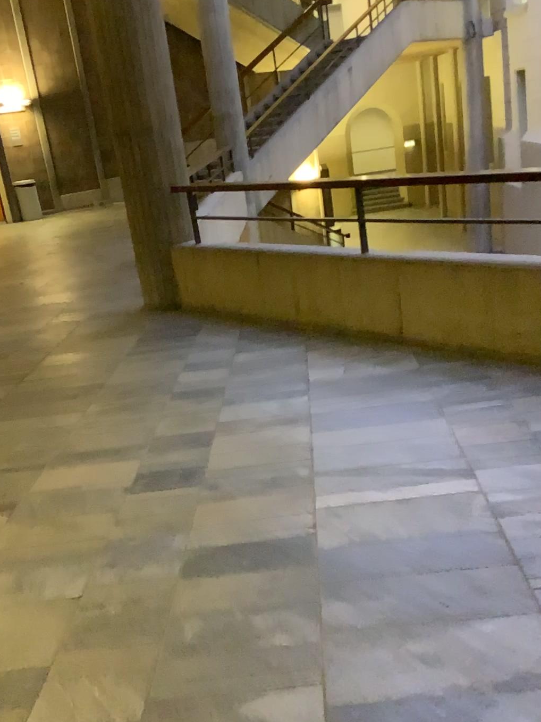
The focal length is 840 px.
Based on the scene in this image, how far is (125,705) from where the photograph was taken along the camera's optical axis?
6.95 ft

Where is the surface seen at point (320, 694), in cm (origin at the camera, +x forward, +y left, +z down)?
(206, -12, 82)

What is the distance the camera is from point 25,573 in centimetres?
286

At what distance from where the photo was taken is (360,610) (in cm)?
238

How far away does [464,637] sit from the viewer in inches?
86.3

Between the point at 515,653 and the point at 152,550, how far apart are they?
1300 millimetres

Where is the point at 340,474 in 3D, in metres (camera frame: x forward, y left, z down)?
(3.27, -0.27, 0.44)

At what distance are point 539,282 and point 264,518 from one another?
200 cm

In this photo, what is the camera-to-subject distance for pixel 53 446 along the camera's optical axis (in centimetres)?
403

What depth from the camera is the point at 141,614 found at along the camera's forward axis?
8.27 feet

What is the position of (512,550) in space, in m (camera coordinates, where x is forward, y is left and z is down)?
(2.57, -0.74, 0.58)

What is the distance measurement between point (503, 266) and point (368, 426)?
1.25 meters

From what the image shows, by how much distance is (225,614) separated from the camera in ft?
8.07

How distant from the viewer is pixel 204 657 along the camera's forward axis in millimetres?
2268

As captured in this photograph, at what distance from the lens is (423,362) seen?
4.62 m
